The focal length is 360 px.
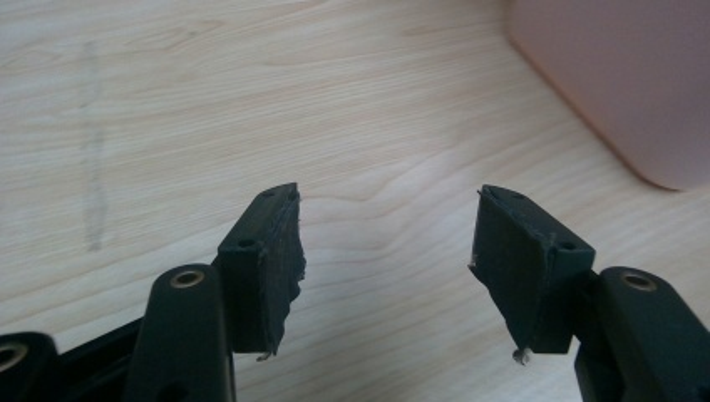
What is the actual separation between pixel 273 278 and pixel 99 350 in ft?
0.109

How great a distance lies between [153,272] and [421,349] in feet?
0.379

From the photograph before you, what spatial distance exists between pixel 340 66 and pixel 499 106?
96 mm

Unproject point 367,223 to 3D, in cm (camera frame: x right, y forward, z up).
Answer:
(0.6, 16.6, -1.0)

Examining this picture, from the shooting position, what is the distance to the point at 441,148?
18.8 cm

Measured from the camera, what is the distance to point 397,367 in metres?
0.136

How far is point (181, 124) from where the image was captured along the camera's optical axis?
7.72 inches

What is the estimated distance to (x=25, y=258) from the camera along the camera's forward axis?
0.157m

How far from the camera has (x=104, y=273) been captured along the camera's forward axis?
0.154 m

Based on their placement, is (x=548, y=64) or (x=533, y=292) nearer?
(x=533, y=292)

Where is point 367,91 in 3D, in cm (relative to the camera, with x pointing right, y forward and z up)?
(0.7, 20.9, 6.3)

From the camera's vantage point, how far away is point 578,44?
18.6 cm

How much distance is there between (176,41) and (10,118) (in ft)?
0.326

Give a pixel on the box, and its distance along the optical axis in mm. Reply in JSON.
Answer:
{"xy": [618, 76], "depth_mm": 171}

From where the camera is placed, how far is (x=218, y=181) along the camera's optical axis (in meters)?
0.178

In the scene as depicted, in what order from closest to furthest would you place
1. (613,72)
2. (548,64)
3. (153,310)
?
(153,310) < (613,72) < (548,64)

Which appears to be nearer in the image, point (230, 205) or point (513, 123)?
point (230, 205)

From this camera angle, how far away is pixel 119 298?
0.486 ft
